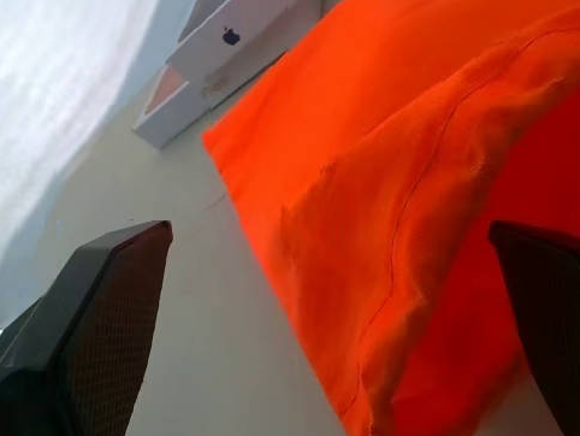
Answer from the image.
Looking through the camera, the surface at (x=432, y=184) is about 8 cm away.
Comparing the surface at (x=522, y=296) with the surface at (x=117, y=36), the object at greater depth is the surface at (x=117, y=36).
In camera coordinates, the surface at (x=462, y=76) has a depth of 9 cm.
Measured point to point, the surface at (x=117, y=36) and the surface at (x=390, y=207) are 83 cm apart.
In camera coordinates, the surface at (x=41, y=184) has a depth of 85 cm.
